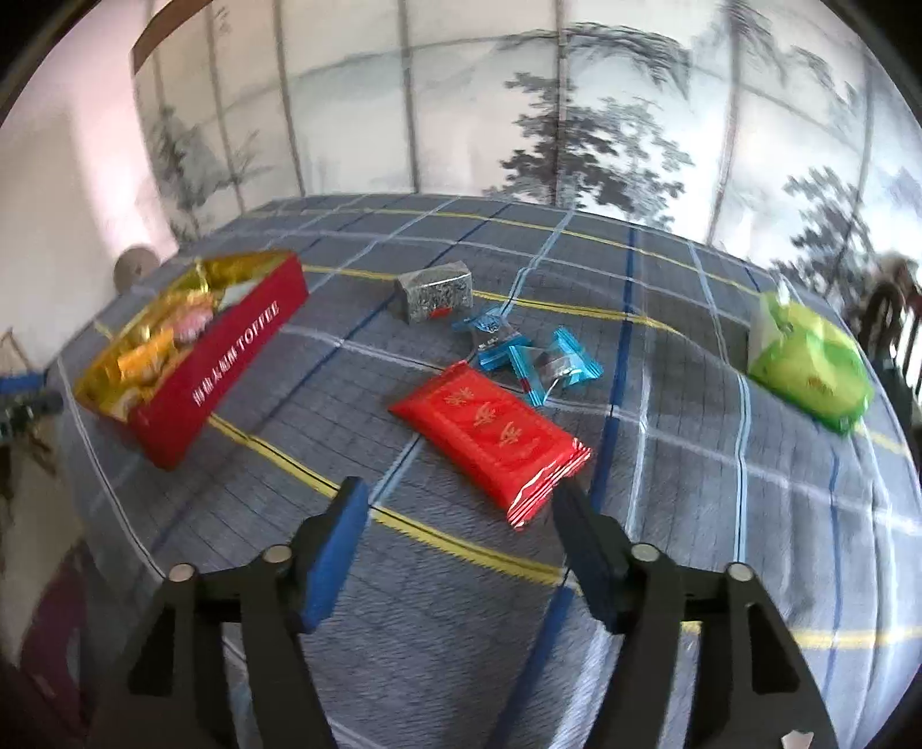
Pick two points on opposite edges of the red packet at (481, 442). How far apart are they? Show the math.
Real size ~ 5.8 cm
Endpoints: (457, 468), (522, 399)
Size in the image = sqrt((522 - 457)**2 + (468 - 399)**2) = 95 px
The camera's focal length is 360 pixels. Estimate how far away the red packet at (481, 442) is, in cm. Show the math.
Depth = focal length * real size / size in the image = 360 * 5.8 / 95 = 22.0 cm
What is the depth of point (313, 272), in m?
0.41
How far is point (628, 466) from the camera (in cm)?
19.4
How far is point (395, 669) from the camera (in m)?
0.12
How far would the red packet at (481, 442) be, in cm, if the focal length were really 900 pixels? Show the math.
Depth = focal length * real size / size in the image = 900 * 5.8 / 95 = 54.9 cm
